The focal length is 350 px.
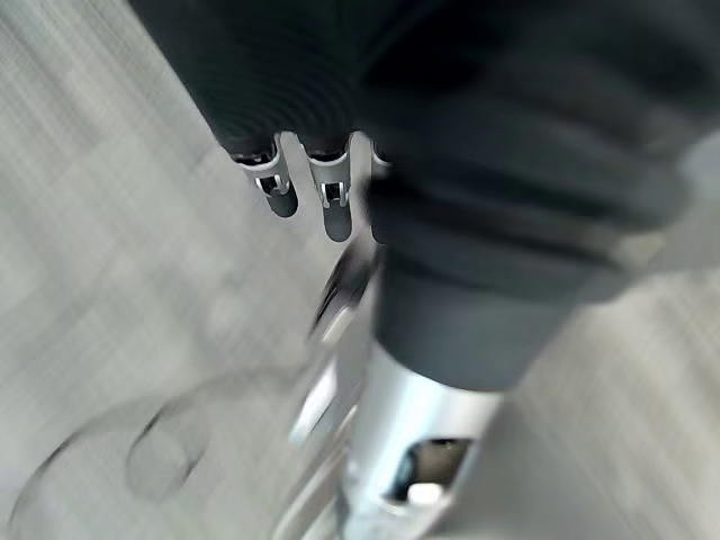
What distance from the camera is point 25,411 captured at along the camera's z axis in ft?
1.909

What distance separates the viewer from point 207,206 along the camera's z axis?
587mm

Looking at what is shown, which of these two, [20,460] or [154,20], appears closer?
[154,20]

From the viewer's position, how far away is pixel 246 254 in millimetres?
589

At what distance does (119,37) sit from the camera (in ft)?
1.904

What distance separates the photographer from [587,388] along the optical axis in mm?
624

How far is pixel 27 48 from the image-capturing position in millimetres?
576

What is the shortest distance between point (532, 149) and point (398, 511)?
22.4 cm

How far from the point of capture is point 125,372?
584 millimetres

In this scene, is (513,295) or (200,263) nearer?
(513,295)

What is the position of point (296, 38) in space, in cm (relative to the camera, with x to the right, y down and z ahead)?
(-1.6, -5.7, 8.0)

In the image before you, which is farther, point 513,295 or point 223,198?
point 223,198

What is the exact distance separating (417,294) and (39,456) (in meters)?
0.761

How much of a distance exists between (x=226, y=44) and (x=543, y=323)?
0.147 m

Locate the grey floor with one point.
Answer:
[101, 224]

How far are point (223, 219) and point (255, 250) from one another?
0.074m

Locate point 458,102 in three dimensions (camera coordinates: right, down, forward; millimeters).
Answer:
(29, -61, 114)

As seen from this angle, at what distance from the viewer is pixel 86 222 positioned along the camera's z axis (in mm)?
583
